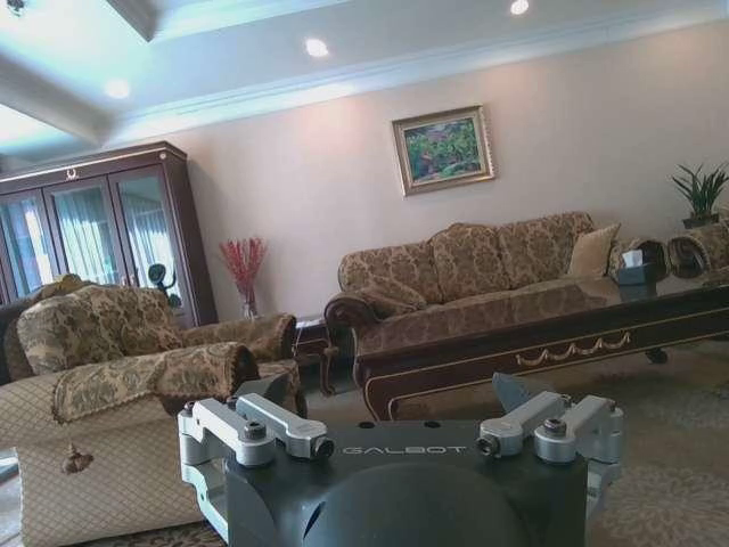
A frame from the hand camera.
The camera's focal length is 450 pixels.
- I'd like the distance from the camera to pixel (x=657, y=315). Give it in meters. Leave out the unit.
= 1.73
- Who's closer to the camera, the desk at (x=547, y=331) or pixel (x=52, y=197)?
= desk at (x=547, y=331)
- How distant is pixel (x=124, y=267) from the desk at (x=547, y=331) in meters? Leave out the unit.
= 3.12
